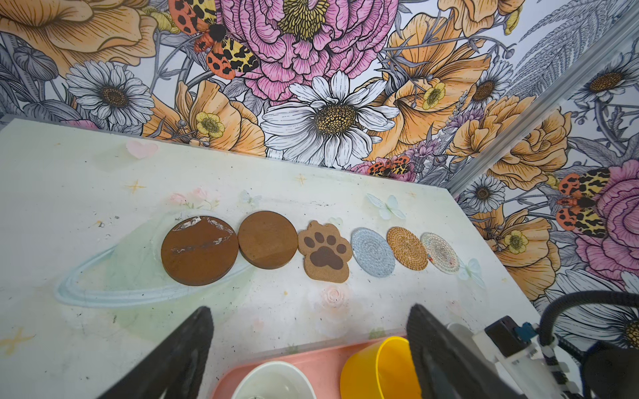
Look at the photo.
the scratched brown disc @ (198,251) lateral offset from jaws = 7in left
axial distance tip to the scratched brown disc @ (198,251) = 8in
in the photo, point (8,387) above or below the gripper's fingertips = below
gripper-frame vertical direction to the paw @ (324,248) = down
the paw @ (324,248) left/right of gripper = right
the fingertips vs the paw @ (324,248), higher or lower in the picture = lower
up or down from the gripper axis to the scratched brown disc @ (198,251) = down
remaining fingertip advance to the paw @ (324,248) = 11in
